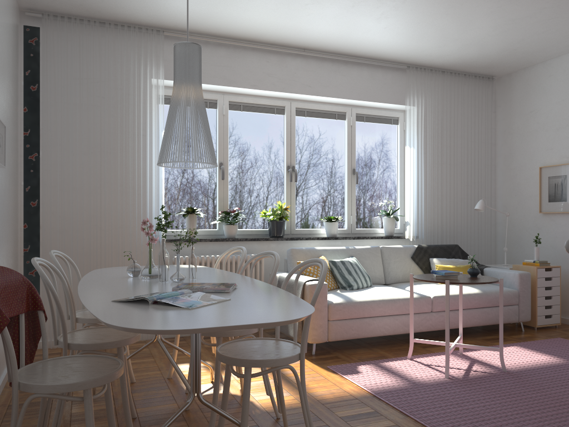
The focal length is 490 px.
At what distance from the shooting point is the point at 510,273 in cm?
495

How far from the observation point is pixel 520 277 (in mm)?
4864

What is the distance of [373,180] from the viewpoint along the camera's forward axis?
19.2 ft

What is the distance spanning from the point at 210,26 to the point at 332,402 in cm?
344

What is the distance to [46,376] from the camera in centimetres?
187

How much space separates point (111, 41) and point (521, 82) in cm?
460

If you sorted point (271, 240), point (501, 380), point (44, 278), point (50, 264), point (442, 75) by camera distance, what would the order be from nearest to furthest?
point (44, 278) → point (50, 264) → point (501, 380) → point (271, 240) → point (442, 75)

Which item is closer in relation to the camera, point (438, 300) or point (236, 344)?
point (236, 344)

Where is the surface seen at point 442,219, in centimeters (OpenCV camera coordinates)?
(187, -3, 584)

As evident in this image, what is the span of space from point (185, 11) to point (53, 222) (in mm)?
2140

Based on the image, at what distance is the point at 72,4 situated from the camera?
4.11 meters

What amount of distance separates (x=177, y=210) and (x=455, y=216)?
10.7 feet

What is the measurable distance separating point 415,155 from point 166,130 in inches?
154

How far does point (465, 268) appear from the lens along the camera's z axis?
5.03 meters

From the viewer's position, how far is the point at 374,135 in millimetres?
5850

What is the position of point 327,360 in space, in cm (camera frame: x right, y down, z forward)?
(34, 110, 390)

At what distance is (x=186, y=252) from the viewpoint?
187 inches

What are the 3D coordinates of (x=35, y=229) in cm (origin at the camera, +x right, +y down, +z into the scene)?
(-216, 6, 426)

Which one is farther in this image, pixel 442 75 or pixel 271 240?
pixel 442 75

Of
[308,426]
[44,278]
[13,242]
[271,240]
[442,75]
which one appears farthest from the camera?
[442,75]

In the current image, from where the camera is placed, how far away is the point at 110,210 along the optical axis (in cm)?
444

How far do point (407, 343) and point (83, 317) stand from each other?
2781mm

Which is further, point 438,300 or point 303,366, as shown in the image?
point 438,300
